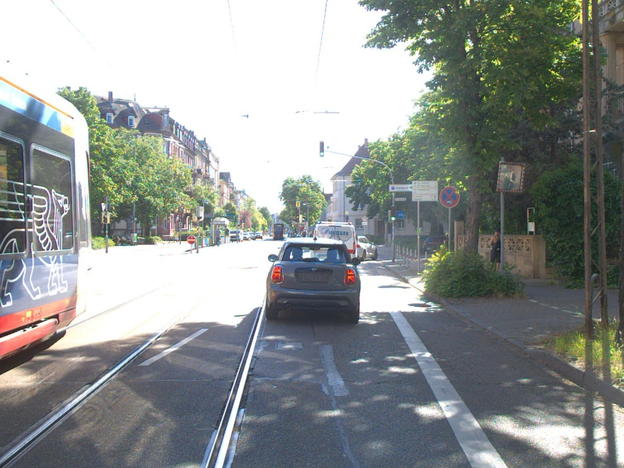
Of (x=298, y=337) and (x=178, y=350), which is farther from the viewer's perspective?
(x=298, y=337)

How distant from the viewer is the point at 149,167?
248ft

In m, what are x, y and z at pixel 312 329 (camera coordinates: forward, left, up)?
(10.94, -0.01, -1.48)

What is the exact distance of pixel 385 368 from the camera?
25.9ft

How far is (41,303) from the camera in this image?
8.17 meters

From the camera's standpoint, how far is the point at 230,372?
7.52 m

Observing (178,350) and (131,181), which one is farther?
(131,181)

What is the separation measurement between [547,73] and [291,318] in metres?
10.3

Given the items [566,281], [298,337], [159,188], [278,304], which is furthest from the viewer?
[159,188]

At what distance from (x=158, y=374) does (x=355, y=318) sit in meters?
5.13

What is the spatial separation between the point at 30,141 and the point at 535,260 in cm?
1829

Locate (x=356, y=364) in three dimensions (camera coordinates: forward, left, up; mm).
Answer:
(8120, -540, -1505)

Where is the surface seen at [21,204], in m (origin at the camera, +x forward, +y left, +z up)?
(7.53, 3.20, 0.31)

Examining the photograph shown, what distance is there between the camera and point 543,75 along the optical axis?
17.5 meters

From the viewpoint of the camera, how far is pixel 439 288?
17889 mm

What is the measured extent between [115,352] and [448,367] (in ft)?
13.8

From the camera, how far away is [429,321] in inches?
494

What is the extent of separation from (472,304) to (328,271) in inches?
219

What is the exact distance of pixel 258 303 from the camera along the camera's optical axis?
14761 mm

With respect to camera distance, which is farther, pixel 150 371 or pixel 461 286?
pixel 461 286

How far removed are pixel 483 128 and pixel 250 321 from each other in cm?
857

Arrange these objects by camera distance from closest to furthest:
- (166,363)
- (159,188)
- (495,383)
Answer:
(495,383) → (166,363) → (159,188)

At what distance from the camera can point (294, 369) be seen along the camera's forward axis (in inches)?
298
